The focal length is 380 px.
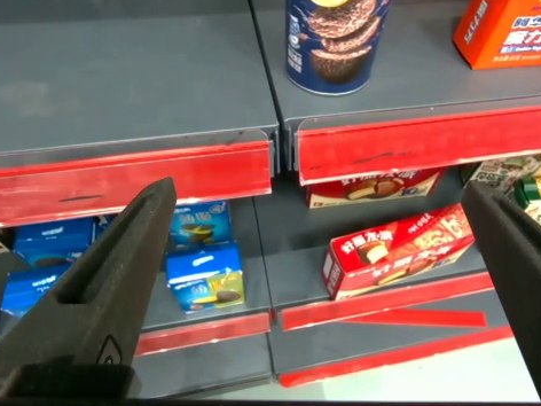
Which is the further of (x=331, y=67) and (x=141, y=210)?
(x=331, y=67)

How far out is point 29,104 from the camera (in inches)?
10.71

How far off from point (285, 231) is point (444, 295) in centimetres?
31.5

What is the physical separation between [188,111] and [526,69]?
289 mm

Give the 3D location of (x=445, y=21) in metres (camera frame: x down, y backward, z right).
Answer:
(-0.175, -0.346, 0.168)

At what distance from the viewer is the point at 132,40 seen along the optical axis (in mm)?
316

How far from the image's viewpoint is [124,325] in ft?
0.281

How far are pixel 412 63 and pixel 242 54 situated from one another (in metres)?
0.145

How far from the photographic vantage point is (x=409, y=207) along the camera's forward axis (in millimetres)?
726

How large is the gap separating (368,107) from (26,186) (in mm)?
247

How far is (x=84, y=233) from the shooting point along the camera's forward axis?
503 mm

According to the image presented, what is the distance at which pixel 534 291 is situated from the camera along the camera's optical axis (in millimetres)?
81

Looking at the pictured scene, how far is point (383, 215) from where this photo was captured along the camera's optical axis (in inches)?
28.25

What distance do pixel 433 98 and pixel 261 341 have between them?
0.720m

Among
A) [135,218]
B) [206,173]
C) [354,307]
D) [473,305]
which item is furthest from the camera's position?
[473,305]

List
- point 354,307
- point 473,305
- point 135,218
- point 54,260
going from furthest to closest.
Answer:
1. point 473,305
2. point 354,307
3. point 54,260
4. point 135,218

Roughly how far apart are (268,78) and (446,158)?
6.56 inches

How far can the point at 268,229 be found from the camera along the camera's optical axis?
2.303 feet

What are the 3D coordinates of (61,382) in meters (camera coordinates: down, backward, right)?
(0.028, -0.061, -0.033)

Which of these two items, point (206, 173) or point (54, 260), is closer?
point (206, 173)

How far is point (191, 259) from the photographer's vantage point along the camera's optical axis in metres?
0.524

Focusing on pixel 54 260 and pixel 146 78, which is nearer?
pixel 146 78

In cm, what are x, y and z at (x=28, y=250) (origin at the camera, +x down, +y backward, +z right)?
(6.1, -50.1, -31.1)
